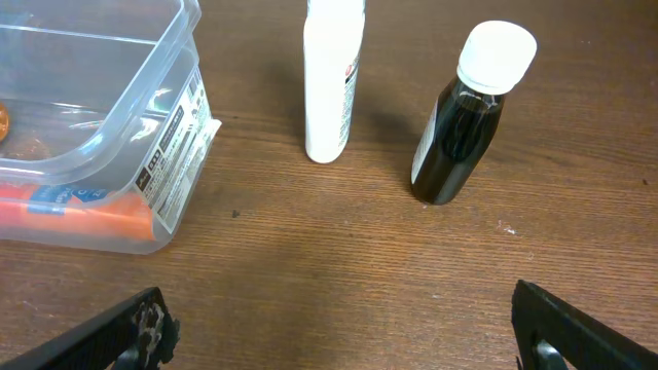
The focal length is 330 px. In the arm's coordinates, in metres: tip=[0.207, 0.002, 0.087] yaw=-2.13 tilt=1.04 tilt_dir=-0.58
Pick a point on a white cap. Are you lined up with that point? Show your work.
White cap: at (497, 58)
Going straight down, the gripper lands at: (318, 357)
Error right in the image: about 0.075 m
Error up in the image: about 0.107 m
Image right, in the arm's axes = (cos(yaw), sin(yaw)) = (cos(-2.13), sin(-2.13)) = (-0.531, -0.848)
Image up, in the arm's axes = (-sin(yaw), cos(yaw)) = (0.848, -0.531)
Move = error right * image right + error up * image up = 0.075 * (-0.531, -0.848) + 0.107 * (0.848, -0.531) = (0.051, -0.120) m
New position = tip + move = (0.207, 0.002) + (0.051, -0.120) = (0.258, -0.118) m
Distance to move = sqrt(0.051^2 + (-0.120)^2) = 0.130 m
Lined up (within 0.02 m)? 0.130 >= 0.02, so no
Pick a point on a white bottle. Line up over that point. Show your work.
White bottle: at (332, 76)
Going straight down, the gripper lands at: (318, 357)
Error right in the image: about 0.003 m
Error up in the image: about 0.128 m
Image right, in the arm's axes = (cos(yaw), sin(yaw)) = (cos(-2.13), sin(-2.13)) = (-0.531, -0.848)
Image up, in the arm's axes = (-sin(yaw), cos(yaw)) = (0.848, -0.531)
Move = error right * image right + error up * image up = 0.003 * (-0.531, -0.848) + 0.128 * (0.848, -0.531) = (0.107, -0.071) m
New position = tip + move = (0.207, 0.002) + (0.107, -0.071) = (0.314, -0.069) m
Distance to move = sqrt(0.107^2 + (-0.071)^2) = 0.128 m
Lined up before the move (within 0.02 m)? 0.128 >= 0.02, so no
